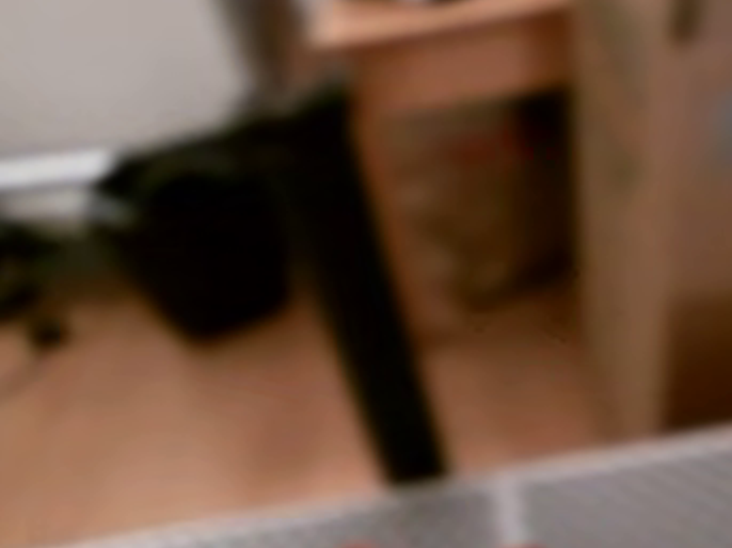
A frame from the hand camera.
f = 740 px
### Could you work out the distance between the surface at [479, 442] and the surface at [193, 175]? Round it.
~61 cm

### How far is the surface at [479, 442] from where the picture was taken? Round it.
~94 cm

### distance camera the surface at [193, 175]
Round it.
~120 cm

### I want to know how far the surface at [60, 453] is from the camera. Round it.
~110 cm

### How much farther off is the surface at [148, 254] than the surface at [363, 387]? Round it.
~81 cm

### please estimate depth for the surface at [436, 372]
Round it.
~105 cm

### What's the as-the-crow-flies distance from the surface at [457, 207] to the surface at [60, 453]? Round it.
~64 cm

